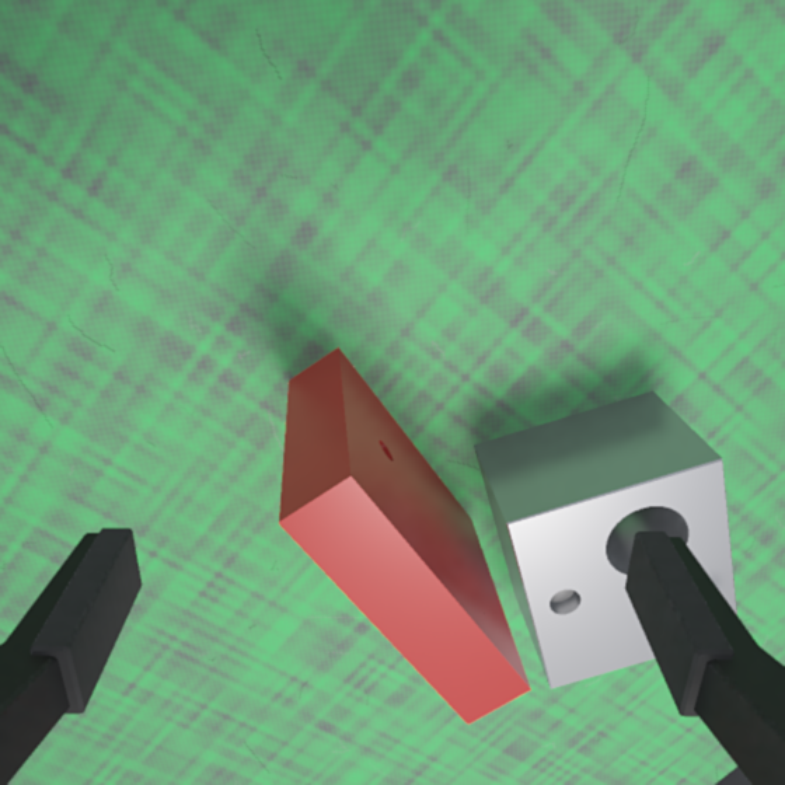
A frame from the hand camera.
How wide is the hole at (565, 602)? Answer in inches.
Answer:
0.4
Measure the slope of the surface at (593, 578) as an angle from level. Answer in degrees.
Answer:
0
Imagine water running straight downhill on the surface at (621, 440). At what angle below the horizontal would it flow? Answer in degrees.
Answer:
90
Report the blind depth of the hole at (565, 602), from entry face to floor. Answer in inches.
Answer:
0.2
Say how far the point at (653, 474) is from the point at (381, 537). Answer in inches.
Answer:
3.6
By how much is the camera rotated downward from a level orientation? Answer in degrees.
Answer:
64
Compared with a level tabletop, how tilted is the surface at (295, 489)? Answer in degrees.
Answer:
90
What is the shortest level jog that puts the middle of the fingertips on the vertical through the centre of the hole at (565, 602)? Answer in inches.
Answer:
3.8
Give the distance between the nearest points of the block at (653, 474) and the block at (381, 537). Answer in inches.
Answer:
0.3
